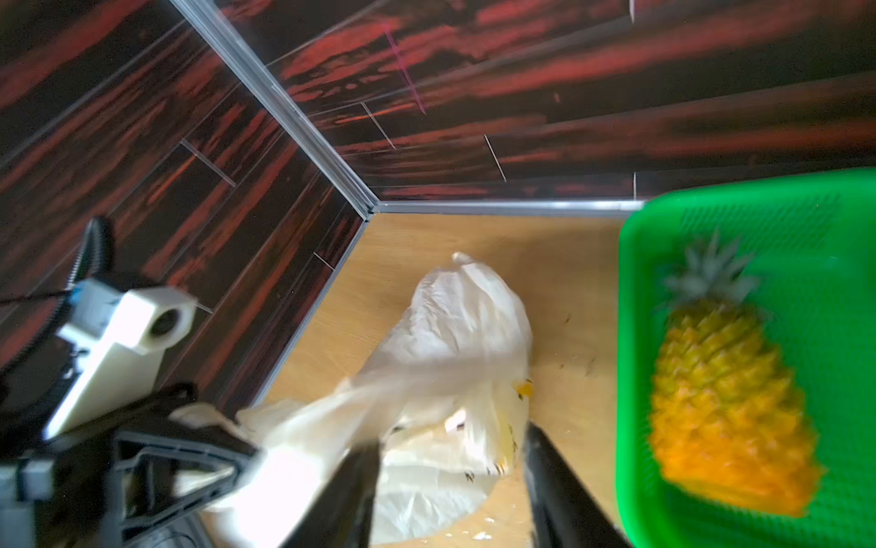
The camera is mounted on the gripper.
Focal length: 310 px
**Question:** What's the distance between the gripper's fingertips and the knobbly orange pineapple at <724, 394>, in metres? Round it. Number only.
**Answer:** 0.28

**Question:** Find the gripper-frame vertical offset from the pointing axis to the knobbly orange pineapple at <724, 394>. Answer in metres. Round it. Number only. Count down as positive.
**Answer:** 0.11

